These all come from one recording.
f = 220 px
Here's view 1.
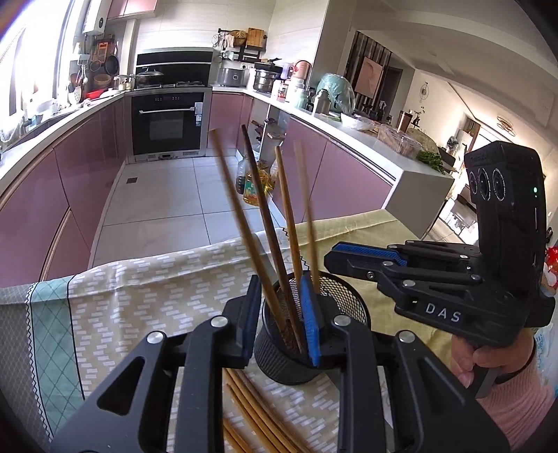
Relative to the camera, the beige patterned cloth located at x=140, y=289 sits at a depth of 21.3 cm.
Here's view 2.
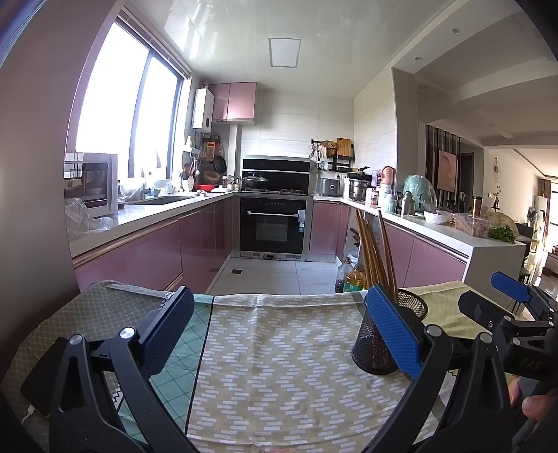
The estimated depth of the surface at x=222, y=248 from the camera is 215.8 cm.
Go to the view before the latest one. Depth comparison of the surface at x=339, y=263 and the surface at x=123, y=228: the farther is the surface at x=123, y=228.
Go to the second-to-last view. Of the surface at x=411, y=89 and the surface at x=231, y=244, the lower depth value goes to the surface at x=231, y=244.
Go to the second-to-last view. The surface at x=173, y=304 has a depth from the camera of 22.2 cm.
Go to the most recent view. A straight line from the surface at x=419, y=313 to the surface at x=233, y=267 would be 222.4 cm long.
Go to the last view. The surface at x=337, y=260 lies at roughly 250.2 cm from the camera.
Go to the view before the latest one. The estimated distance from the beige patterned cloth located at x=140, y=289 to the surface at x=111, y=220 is 145.8 cm.
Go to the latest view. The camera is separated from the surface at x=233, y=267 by 230.3 cm.
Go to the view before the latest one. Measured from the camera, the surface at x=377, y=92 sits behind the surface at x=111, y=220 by 190.2 cm.
